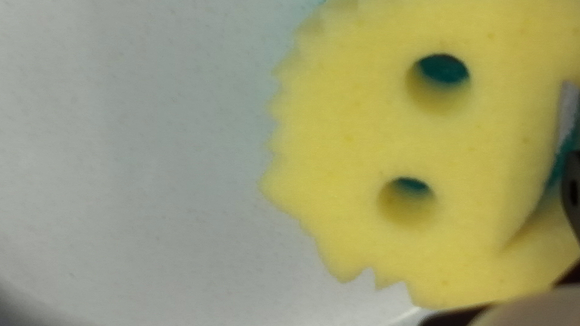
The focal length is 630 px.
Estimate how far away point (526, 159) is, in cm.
14.9
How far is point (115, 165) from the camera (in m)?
0.20
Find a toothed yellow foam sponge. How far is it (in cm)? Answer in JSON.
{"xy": [441, 47], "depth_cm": 14.0}
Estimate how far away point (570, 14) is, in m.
0.13
